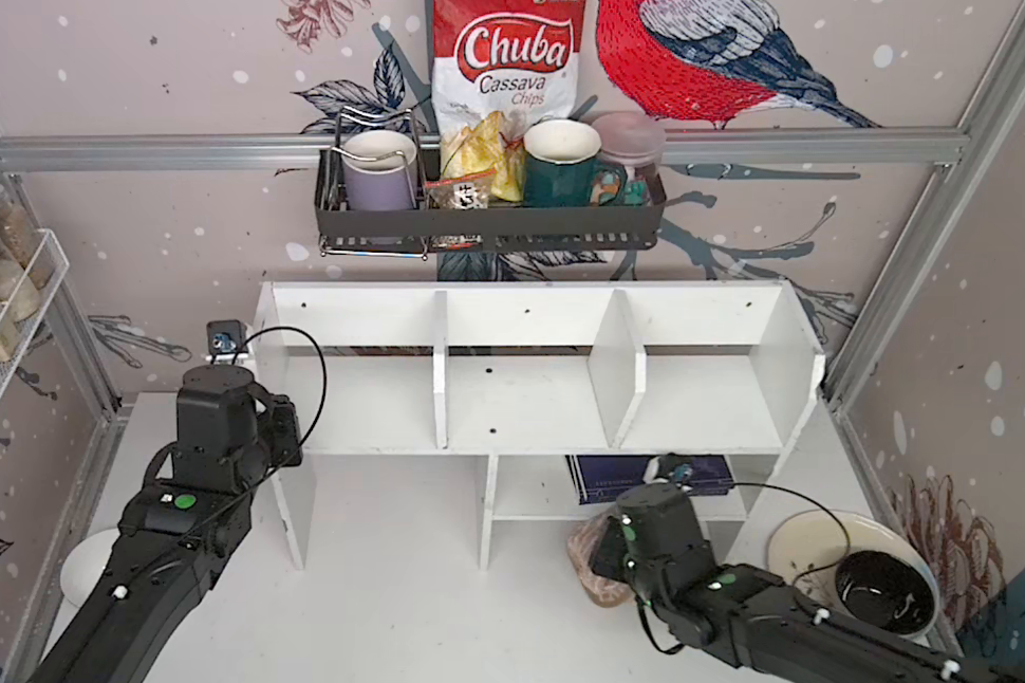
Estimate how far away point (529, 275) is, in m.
1.16
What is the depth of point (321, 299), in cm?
85.8
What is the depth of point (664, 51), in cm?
90.4
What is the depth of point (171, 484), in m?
0.63
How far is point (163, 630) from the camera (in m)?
0.53
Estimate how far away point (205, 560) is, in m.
0.56
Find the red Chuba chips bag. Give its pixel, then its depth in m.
(506, 45), 0.796 m
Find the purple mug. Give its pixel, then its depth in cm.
(378, 173), 81.9 cm
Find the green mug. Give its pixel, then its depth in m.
(560, 160), 0.809 m
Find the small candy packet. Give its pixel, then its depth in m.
(470, 191), 0.859 m
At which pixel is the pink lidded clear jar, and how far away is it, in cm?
(634, 141), 86.3 cm
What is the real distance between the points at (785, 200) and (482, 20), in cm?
52.4
